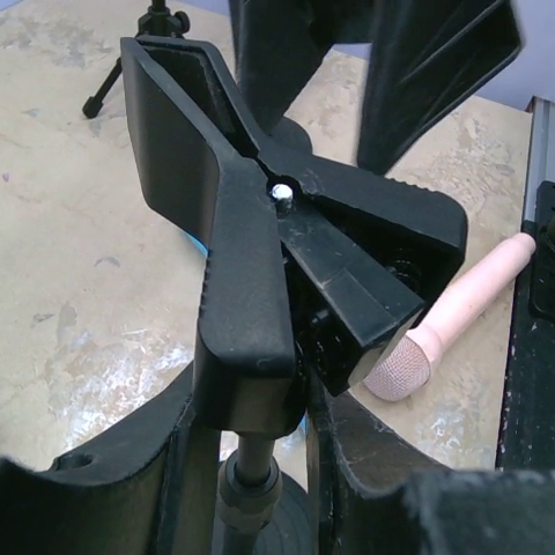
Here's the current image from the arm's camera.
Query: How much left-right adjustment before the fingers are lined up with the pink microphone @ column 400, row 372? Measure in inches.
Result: Close to 3.3in right.
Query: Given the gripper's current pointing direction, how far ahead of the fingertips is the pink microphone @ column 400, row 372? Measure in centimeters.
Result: 9.8cm forward.
